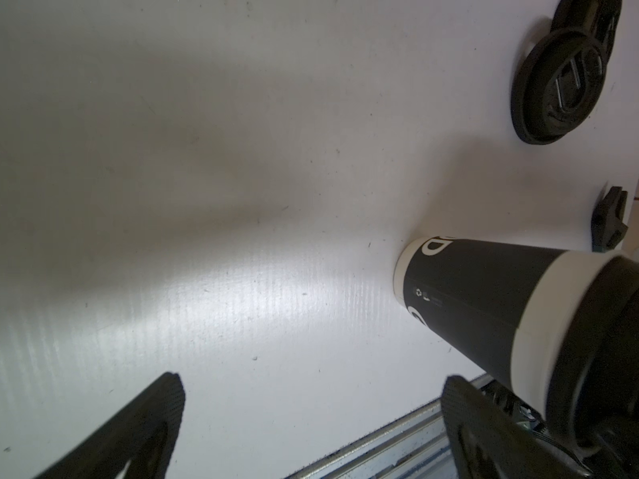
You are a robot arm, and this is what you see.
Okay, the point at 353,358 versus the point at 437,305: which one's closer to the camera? The point at 437,305.
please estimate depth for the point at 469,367 29.6 centimeters.
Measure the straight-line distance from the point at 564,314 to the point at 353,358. 13.7 centimeters.
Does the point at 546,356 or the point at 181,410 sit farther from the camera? The point at 546,356.
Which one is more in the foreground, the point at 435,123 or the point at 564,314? The point at 564,314.
